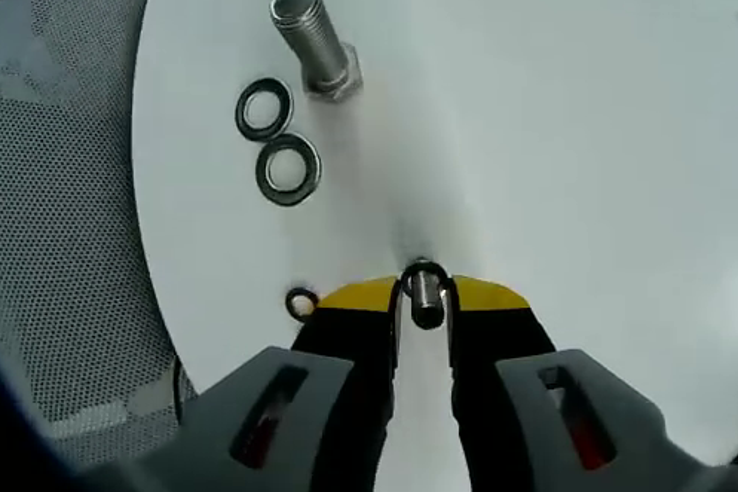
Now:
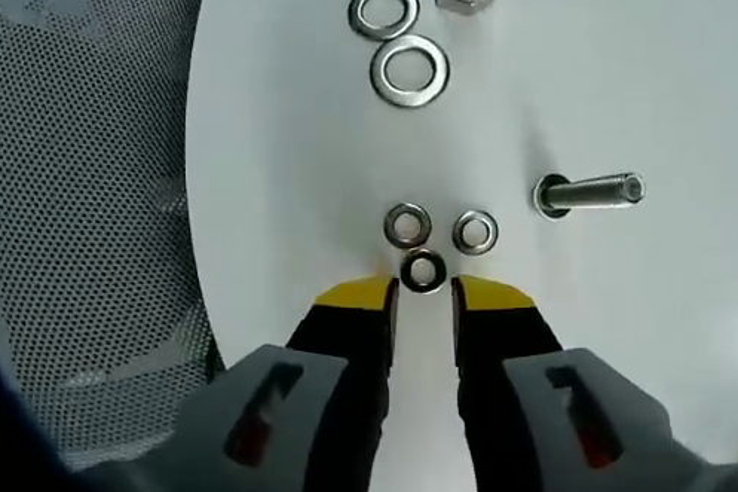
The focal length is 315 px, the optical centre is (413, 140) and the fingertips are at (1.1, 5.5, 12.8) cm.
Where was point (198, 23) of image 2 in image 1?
[132, 113]
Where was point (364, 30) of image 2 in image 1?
[248, 132]
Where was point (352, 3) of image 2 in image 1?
[238, 106]
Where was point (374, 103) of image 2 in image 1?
[263, 201]
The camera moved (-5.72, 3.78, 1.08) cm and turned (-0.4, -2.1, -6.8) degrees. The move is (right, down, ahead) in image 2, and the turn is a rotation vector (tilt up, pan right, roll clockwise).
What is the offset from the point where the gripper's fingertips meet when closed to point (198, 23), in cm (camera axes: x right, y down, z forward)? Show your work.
In image 1: (132, 113)
Lens distortion: too large to triangulate
Estimated depth: about 15.0 cm
Right of the camera: about -13.2 cm
Down from the camera: about -7.2 cm
Offset = (right, down, depth) - fingertips = (-13.2, -7.2, 15.0) - (1.1, 5.5, 12.8) = (-14.3, -12.7, 2.2) cm
Between the fingers? no
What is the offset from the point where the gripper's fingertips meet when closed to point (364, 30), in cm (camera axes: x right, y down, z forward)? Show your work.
In image 1: (248, 132)
Lens distortion: too large to triangulate
Estimated depth: about 14.4 cm
Right of the camera: about -2.4 cm
Down from the camera: about -5.3 cm
Offset = (right, down, depth) - fingertips = (-2.4, -5.3, 14.4) - (1.1, 5.5, 12.8) = (-3.5, -10.8, 1.6) cm
Between the fingers? no
